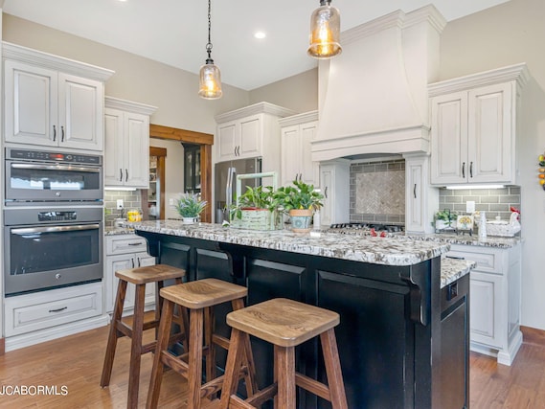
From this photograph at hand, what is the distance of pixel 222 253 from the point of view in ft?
6.94

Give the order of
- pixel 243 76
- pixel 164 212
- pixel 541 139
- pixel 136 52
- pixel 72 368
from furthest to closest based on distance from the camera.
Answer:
pixel 164 212
pixel 243 76
pixel 136 52
pixel 541 139
pixel 72 368

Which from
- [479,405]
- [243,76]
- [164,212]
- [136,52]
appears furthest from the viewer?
[164,212]

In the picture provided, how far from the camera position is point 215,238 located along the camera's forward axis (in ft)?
5.85

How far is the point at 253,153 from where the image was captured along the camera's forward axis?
4.56m

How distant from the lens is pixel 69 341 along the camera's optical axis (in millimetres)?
2972

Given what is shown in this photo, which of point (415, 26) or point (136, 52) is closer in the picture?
point (415, 26)

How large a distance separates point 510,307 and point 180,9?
3862 mm

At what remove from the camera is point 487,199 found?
3243mm

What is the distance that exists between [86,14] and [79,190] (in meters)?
1.70

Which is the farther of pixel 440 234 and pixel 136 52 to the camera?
pixel 136 52

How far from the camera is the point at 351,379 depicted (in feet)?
4.98

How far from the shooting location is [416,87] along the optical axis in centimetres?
329

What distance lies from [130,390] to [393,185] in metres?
3.13

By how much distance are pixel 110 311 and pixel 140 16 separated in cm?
295

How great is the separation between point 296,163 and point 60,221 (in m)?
2.67

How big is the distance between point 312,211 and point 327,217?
213 centimetres

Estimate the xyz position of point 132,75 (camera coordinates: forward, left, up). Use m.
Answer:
(4.16, 1.71, 1.58)

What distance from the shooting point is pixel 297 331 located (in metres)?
1.22

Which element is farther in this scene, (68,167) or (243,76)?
(243,76)

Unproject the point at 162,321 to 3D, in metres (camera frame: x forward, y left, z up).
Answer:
(1.80, 0.58, -0.62)

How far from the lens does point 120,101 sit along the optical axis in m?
3.71

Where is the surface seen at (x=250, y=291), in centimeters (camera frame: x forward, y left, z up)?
(194, 13, -49)
